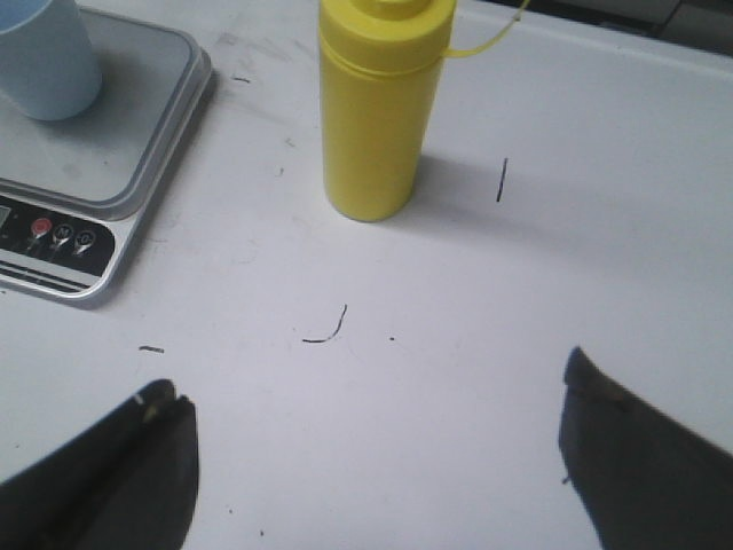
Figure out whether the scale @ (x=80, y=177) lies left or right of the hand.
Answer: Left
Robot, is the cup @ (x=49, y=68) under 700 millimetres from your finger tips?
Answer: Yes
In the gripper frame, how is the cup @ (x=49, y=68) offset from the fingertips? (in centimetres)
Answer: Left by 17.9 centimetres, up by 6.1 centimetres, forward by 23.5 centimetres
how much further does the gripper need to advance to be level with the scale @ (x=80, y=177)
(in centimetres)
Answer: 24.5 centimetres
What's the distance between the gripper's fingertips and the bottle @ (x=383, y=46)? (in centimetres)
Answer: 17.8 centimetres
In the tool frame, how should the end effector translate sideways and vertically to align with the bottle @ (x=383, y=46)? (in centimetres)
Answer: Right by 0.4 centimetres, up by 7.2 centimetres
